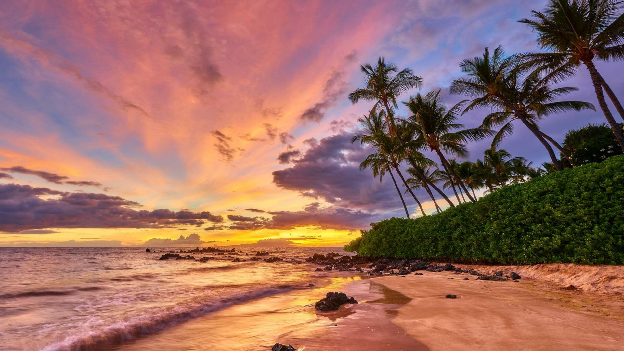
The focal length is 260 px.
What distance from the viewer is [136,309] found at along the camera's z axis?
23.5 feet

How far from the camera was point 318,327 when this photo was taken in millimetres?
4535

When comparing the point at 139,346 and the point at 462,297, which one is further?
the point at 462,297

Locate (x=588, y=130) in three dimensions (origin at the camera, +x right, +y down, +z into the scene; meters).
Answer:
(22.86, -3.69, 21.70)

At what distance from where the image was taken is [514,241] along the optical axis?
1021 centimetres

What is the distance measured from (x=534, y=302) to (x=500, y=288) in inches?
81.7

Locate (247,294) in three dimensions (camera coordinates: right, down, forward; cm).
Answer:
(-241, 443, 980)

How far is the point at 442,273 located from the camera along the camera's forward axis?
1143cm

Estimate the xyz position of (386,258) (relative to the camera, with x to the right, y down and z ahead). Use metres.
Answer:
(6.26, 7.00, 22.14)

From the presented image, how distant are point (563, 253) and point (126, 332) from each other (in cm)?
1212

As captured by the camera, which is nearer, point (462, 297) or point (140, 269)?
point (462, 297)

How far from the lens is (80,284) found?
1158 centimetres

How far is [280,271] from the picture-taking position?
19.5m

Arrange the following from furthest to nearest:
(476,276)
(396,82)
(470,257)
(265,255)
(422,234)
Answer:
(265,255) > (396,82) > (422,234) > (470,257) > (476,276)

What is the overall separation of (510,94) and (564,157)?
752 cm

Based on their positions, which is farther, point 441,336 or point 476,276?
point 476,276

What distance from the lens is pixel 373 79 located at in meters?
26.7

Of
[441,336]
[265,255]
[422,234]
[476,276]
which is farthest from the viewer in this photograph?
[265,255]

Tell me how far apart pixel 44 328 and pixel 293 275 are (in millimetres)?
12199

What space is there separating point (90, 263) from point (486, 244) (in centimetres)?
3336

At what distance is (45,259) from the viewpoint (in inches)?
1344

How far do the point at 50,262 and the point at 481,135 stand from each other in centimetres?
4451

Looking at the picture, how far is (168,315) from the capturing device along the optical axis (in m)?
6.61
